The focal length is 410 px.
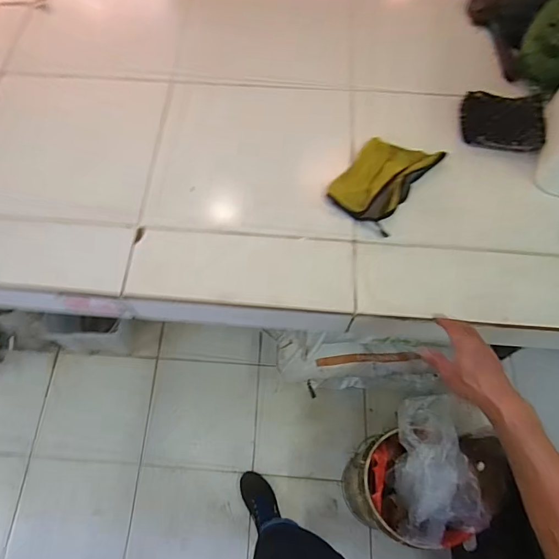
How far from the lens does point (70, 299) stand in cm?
70.4

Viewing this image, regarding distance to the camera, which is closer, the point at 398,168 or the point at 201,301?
the point at 201,301

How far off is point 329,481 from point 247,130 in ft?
3.73

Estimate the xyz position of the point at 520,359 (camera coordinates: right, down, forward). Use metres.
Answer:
(0.520, 0.184, 0.933)

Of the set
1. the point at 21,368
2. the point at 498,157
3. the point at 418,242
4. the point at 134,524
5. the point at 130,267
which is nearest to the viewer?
the point at 130,267

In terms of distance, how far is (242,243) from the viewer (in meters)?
0.81

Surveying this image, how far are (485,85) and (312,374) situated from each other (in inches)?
33.79

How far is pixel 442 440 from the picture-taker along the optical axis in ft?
3.11

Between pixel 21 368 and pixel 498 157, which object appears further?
pixel 21 368

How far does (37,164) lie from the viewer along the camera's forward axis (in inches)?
32.29

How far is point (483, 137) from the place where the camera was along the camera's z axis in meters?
0.89

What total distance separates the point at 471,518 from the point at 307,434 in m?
0.57

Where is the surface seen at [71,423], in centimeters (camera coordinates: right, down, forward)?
(-77.2, 53.6, 137.0)

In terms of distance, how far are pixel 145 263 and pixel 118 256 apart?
0.05 meters

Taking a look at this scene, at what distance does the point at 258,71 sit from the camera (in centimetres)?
102.3

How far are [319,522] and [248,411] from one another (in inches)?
17.52

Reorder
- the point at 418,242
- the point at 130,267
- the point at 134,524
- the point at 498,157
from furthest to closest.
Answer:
the point at 134,524, the point at 498,157, the point at 418,242, the point at 130,267

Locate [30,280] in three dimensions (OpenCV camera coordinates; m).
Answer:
(-0.448, 0.005, 0.687)

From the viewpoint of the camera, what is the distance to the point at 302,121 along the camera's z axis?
0.88 m

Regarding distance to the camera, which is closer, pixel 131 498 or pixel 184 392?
pixel 131 498

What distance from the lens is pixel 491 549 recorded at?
1.24 meters

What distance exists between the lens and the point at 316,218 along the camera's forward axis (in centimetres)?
80.5

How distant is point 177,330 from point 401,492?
0.96 metres
